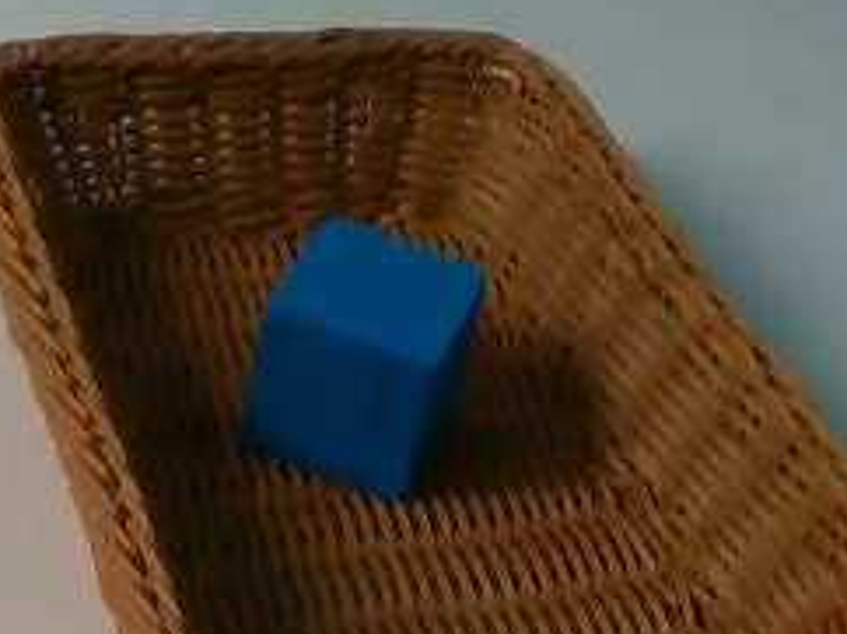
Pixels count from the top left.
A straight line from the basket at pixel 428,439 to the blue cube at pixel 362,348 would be 0.04 meters long.
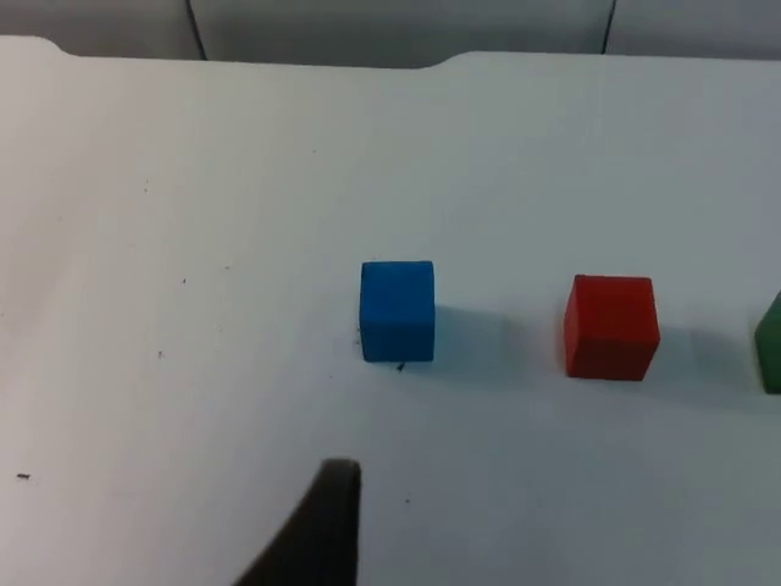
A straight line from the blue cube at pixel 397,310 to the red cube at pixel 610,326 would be 0.13 meters long.
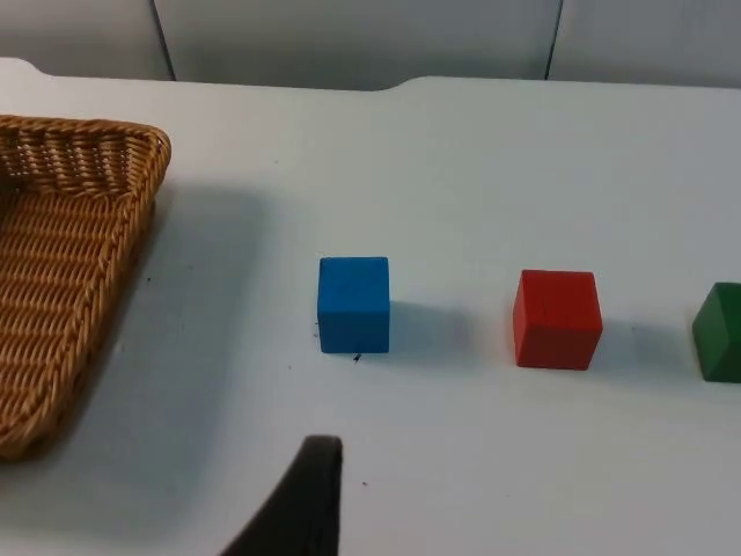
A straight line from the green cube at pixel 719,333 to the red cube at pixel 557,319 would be 0.11 meters long.
